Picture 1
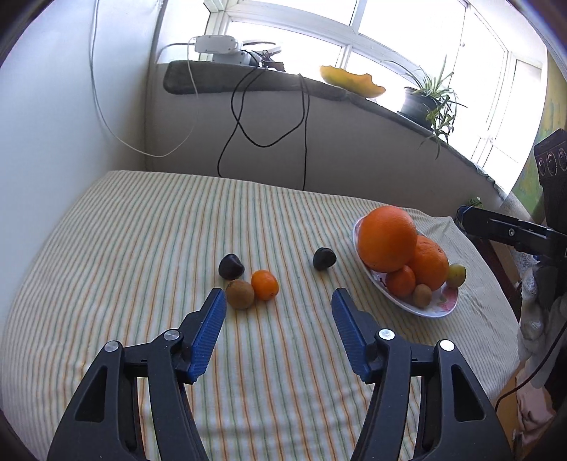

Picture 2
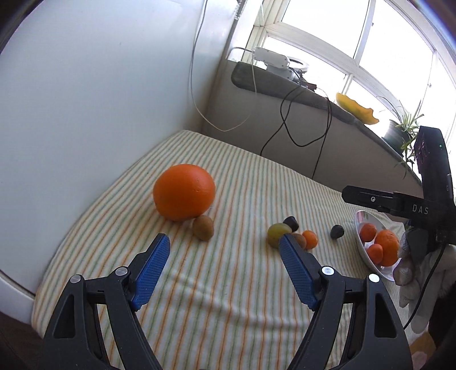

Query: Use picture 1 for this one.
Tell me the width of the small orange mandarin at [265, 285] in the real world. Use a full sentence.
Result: The small orange mandarin at [265, 285] is approximately 2.3 cm in width.
